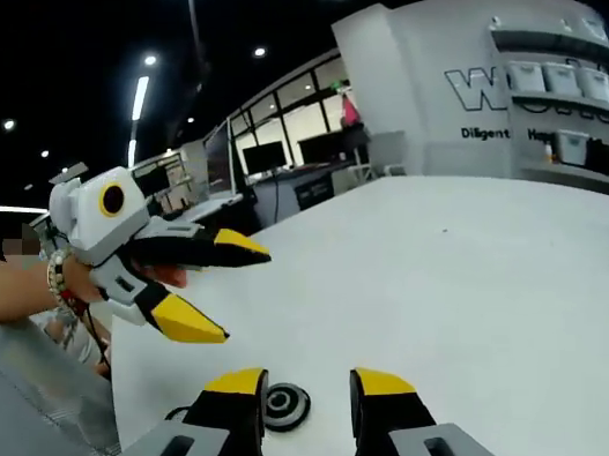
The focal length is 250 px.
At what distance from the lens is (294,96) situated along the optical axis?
3500 mm

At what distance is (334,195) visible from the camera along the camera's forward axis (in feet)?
7.681

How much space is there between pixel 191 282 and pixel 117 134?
14.046ft

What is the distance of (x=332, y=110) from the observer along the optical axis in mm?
3221

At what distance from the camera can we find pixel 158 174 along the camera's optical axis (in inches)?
114.49

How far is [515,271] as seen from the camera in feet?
0.783

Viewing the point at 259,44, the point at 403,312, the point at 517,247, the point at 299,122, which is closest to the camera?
the point at 403,312

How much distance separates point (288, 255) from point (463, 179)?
0.748 m

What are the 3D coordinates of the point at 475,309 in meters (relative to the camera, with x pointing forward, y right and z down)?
(0.211, 0.190, 0.087)

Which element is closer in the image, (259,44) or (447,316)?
(447,316)

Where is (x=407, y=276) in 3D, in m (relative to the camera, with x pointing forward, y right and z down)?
(0.314, 0.143, 0.066)

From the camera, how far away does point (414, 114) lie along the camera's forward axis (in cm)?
191.7

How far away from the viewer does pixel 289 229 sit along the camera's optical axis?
2.145 feet

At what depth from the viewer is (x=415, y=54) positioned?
5.510 feet

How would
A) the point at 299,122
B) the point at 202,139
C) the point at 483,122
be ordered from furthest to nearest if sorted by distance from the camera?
the point at 202,139
the point at 299,122
the point at 483,122

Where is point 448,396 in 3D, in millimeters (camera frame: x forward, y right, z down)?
(133, 115, 130)

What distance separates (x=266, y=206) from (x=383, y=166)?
3.909 ft

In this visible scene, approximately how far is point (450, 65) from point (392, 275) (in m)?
2.344

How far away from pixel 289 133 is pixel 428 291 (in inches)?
155.43

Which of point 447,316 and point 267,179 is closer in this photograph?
point 447,316

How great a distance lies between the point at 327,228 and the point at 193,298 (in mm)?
344

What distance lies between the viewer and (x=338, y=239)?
1.655ft

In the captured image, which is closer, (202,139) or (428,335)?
(428,335)
